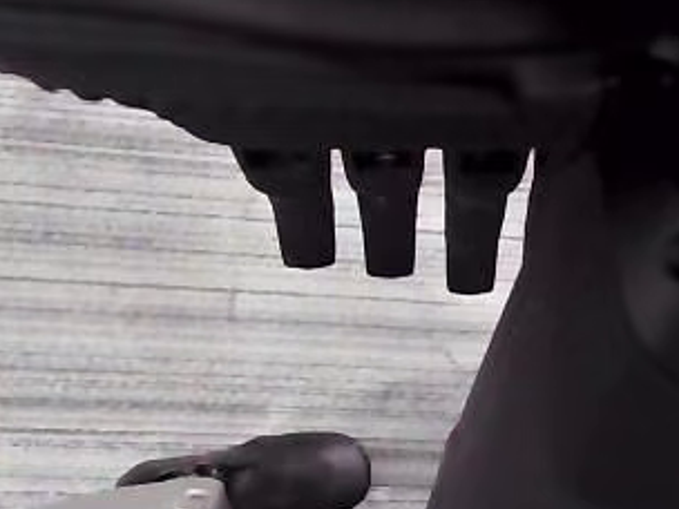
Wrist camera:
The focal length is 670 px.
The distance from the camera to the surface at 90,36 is 6.8 cm.
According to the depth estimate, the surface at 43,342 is 65.8 cm from the camera.
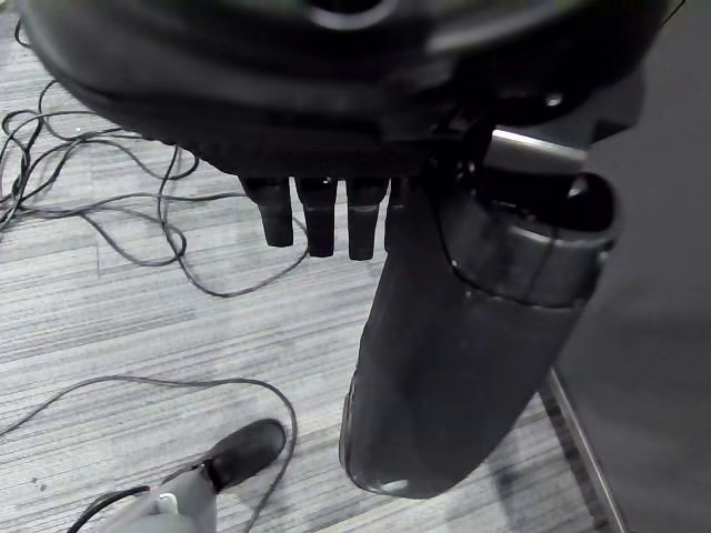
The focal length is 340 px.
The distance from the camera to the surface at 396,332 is 7.0 cm.
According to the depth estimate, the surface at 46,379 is 56.0 cm from the camera.
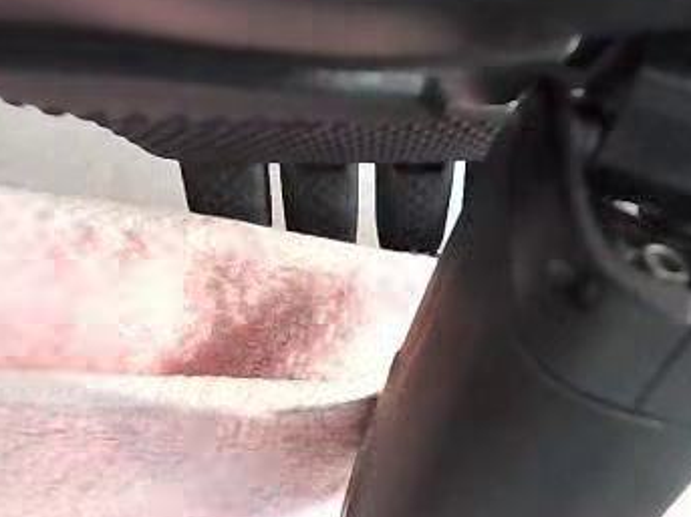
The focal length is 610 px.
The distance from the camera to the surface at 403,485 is 7.8 cm.
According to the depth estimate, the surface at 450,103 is 6.3 cm from the camera.
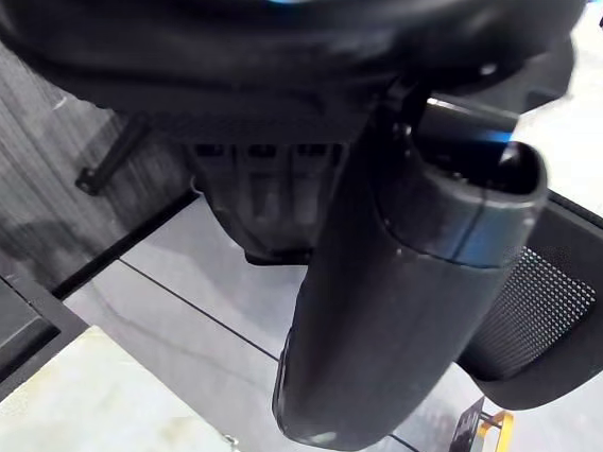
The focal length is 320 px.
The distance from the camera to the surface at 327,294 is 6.1 cm.
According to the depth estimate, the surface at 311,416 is 7.4 cm from the camera.
